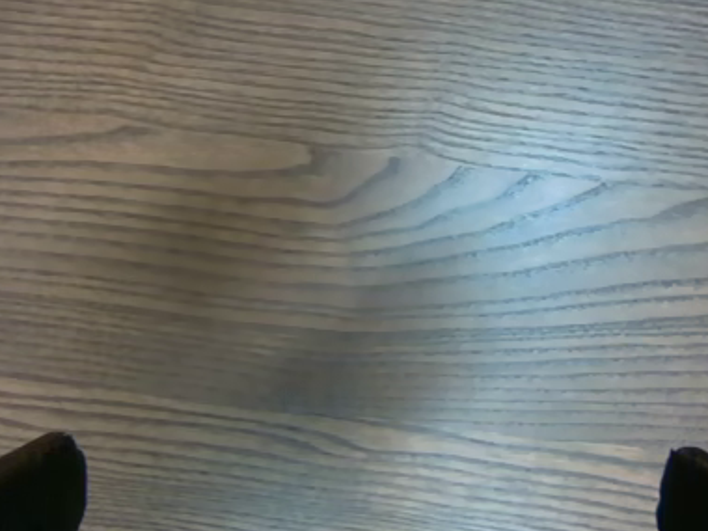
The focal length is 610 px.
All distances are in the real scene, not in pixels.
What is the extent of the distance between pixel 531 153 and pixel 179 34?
6.49 inches

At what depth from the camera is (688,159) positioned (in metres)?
0.26

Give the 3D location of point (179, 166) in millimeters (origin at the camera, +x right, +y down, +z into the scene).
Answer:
(-78, -44, 274)

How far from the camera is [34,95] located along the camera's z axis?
274mm

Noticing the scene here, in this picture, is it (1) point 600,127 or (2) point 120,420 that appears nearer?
(1) point 600,127

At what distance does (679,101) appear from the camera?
10.24 inches

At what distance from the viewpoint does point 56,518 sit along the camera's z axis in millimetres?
91

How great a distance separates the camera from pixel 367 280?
0.897ft

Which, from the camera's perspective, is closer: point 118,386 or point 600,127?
point 600,127

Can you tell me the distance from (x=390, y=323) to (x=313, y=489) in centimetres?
8.5

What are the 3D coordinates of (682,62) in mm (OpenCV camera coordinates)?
(145, -90, 259)

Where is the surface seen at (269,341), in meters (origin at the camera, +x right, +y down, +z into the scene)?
(-0.038, 0.035, 0.278)

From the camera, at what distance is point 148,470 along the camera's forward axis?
0.29m

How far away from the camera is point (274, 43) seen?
10.52 inches

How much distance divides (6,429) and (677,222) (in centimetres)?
32.2

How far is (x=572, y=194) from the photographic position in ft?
0.87

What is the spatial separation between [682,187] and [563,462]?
0.14 m

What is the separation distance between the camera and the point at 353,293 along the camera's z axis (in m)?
0.27

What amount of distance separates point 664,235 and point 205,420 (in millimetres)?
224

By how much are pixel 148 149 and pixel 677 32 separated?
0.24 m
